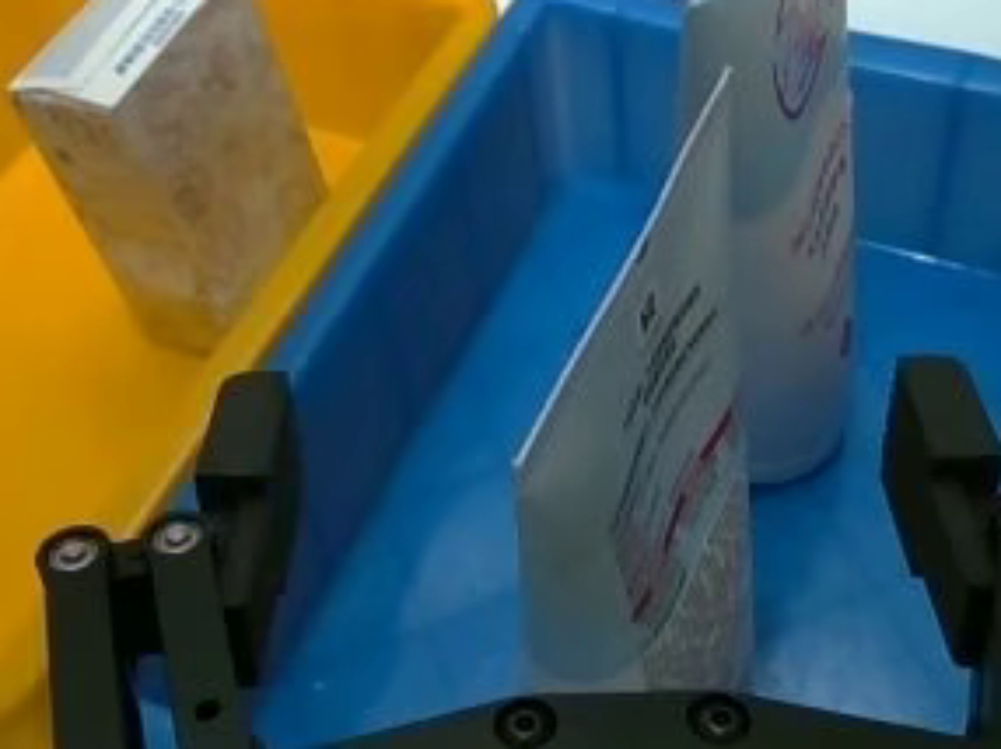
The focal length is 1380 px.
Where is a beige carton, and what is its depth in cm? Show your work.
Location: (159, 138)
Opposite edges: (70, 207), (288, 80)
Size in the image = √((288 - 70)² + (207 - 80)²) = 252 px
Real size ≈ 6.9 cm
Distance from the camera = focal length × real size / size in the image = 1380 × 6.9 / 252 = 37.8 cm
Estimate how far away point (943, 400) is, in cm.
17.4
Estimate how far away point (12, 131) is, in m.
0.465
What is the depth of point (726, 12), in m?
0.230
